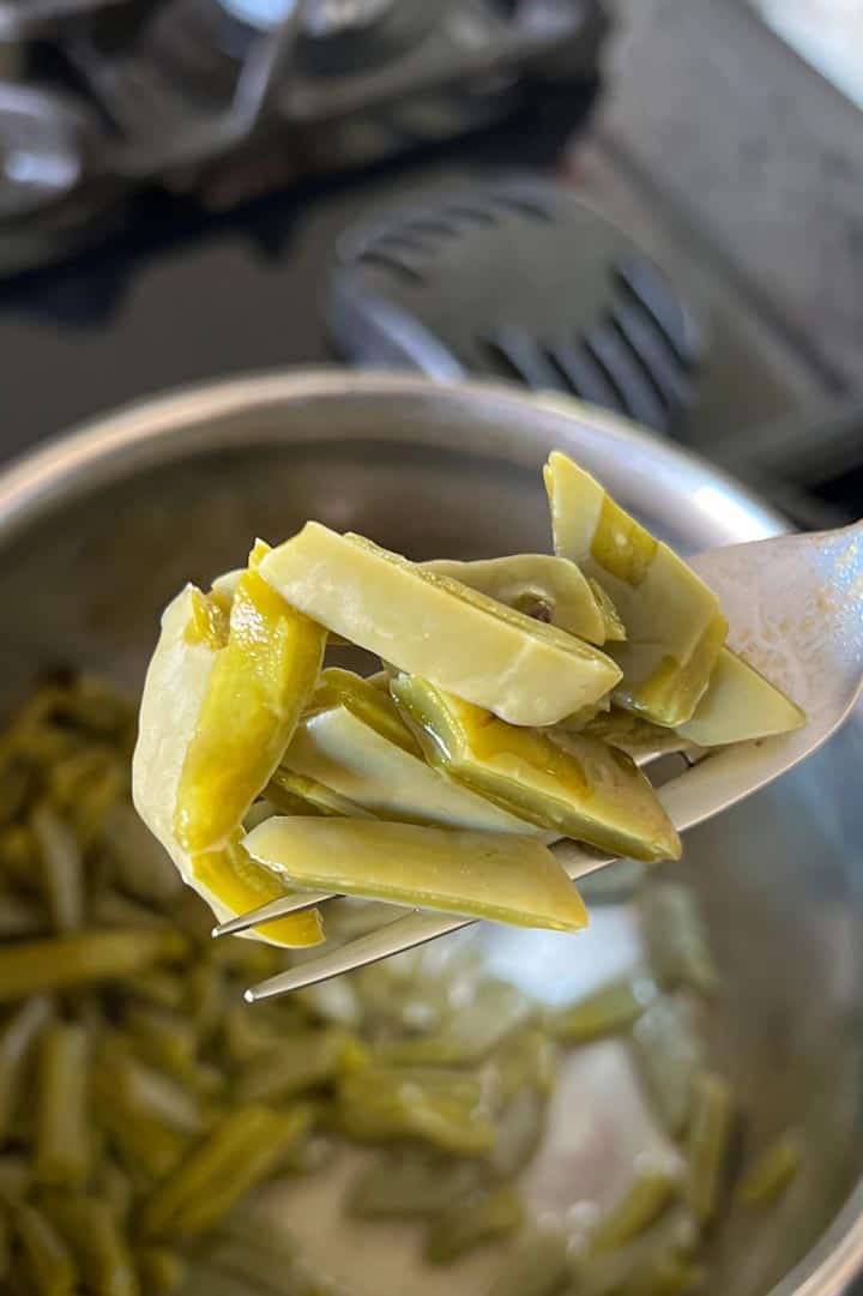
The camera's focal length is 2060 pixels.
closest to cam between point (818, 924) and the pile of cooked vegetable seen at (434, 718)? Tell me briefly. Should be the pile of cooked vegetable seen at (434, 718).
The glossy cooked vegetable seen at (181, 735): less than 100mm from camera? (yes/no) No.
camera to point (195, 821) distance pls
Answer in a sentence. It's about 213mm away.
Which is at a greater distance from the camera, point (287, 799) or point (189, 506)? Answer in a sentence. Point (189, 506) is the more distant one.
